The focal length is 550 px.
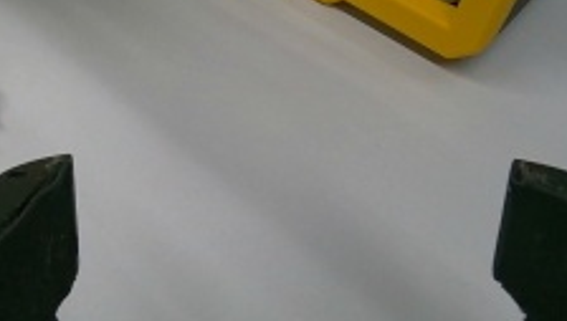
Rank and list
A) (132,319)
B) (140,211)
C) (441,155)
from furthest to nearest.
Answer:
(441,155), (140,211), (132,319)

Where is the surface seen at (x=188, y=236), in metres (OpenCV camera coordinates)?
(-0.033, 0.026, 0.190)

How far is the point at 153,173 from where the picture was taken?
0.204m

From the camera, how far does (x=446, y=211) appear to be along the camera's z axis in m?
0.210

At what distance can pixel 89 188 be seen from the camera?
0.645 ft

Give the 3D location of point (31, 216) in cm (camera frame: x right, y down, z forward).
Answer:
(-3.6, 0.8, 7.6)

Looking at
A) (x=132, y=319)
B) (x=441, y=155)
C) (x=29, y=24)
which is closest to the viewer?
(x=132, y=319)

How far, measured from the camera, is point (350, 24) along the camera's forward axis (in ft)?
0.890

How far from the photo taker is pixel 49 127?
21.1 cm

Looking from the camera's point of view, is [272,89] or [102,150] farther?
[272,89]

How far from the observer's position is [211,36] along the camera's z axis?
0.834 ft

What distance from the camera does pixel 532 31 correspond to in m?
0.285

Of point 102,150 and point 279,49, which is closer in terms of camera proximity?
point 102,150

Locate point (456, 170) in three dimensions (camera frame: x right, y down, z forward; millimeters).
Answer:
(67, 4, 222)

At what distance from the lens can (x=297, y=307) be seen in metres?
0.180

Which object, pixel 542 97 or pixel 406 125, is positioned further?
pixel 542 97

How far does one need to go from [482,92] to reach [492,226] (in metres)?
0.070

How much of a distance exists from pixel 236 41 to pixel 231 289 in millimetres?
122

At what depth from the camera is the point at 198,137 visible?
0.713ft

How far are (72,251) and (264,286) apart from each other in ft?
0.322

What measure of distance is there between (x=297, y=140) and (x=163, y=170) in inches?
2.15

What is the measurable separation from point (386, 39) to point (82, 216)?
0.533ft

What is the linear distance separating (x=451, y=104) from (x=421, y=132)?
2.4 cm
